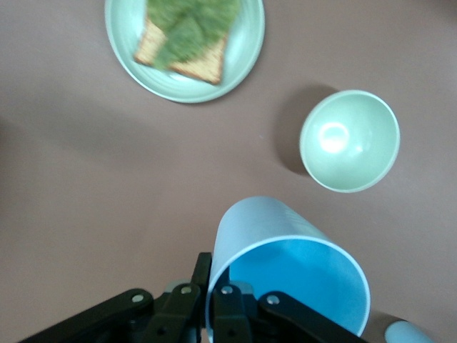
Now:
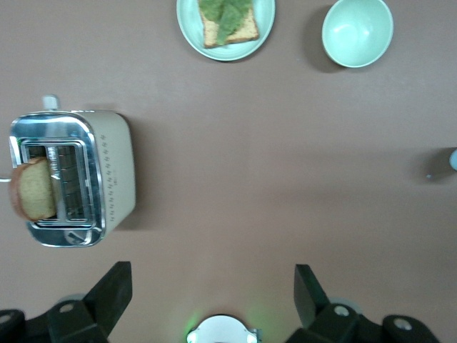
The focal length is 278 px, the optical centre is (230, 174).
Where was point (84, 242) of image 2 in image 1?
out of view
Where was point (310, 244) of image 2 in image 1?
out of view
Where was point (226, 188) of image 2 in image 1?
[95, 263]
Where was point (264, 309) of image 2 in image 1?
out of view
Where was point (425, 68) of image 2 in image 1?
[405, 218]
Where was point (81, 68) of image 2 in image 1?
out of view
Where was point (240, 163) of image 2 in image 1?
[127, 238]
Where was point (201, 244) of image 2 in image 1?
[28, 324]
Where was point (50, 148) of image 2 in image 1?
out of view
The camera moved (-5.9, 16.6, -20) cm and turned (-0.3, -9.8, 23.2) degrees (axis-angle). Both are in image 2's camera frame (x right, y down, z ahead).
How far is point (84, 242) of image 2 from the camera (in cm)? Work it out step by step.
Same point in image 1: out of view, so can't triangulate
Depth: about 52.4 cm
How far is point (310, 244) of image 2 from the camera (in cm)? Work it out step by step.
Same point in image 1: out of view, so can't triangulate
Depth: about 69.8 cm
